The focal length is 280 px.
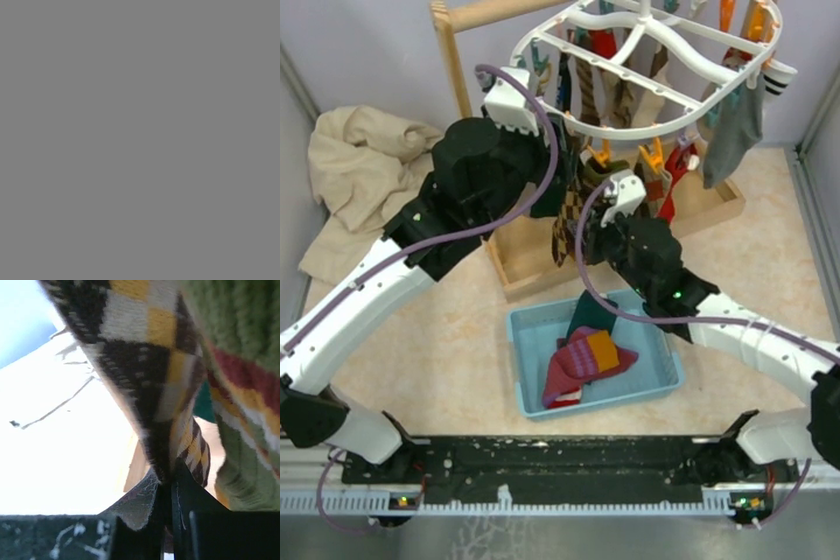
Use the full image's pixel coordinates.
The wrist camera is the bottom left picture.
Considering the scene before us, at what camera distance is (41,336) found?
75.0 cm

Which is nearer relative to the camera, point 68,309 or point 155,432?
point 68,309

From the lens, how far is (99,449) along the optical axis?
0.485m

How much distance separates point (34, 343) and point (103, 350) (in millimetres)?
745

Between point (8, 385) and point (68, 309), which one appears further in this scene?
point (8, 385)

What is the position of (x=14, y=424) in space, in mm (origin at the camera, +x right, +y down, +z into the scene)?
(-234, 9, 561)

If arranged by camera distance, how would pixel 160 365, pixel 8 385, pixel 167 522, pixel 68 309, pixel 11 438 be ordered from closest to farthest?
pixel 68 309, pixel 160 365, pixel 167 522, pixel 11 438, pixel 8 385

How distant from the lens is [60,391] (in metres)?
0.588

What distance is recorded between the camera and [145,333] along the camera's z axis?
0.072m

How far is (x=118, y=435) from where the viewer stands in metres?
0.489

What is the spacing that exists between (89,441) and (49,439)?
0.279ft

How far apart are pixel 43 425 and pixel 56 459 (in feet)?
0.298

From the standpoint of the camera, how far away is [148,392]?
0.079 meters

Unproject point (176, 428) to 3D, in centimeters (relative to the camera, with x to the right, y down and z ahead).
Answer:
(1.3, 0.3, 9.8)

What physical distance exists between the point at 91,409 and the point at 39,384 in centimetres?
15.0

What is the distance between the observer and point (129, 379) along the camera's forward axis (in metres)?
0.073

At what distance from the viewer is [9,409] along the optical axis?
595mm
